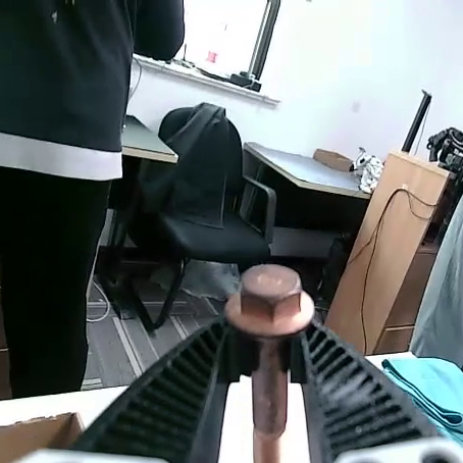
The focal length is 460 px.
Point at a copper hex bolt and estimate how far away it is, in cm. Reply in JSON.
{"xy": [272, 308], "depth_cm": 11.7}
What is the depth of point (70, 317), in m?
1.02
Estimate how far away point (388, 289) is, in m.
2.21
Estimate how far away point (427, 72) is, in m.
2.94
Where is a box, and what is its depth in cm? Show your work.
Position in the image: (338, 162)
Edges: (315, 152), (350, 167)
Size in pixels = sqrt((350 - 315)^2 + (167 - 152)^2) = 38 px
Real size: about 23.0 cm
Distance = focal length * real size / size in pixels = 460 * 23.0 / 38 = 278.4 cm
